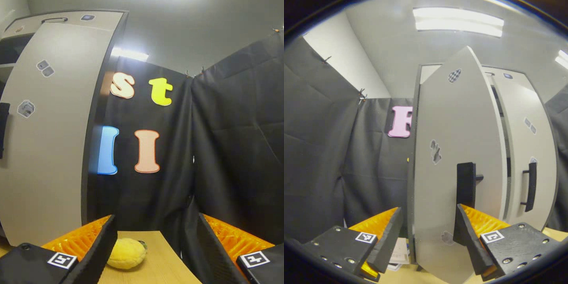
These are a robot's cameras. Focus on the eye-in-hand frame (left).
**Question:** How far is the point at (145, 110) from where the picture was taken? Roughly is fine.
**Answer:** 108 cm

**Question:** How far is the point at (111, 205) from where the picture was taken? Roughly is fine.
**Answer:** 97 cm

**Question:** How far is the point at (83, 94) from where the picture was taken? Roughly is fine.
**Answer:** 44 cm

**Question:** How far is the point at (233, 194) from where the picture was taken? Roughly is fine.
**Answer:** 73 cm

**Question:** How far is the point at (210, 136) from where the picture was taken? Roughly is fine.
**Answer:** 97 cm

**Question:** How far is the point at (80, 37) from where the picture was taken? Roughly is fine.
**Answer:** 44 cm

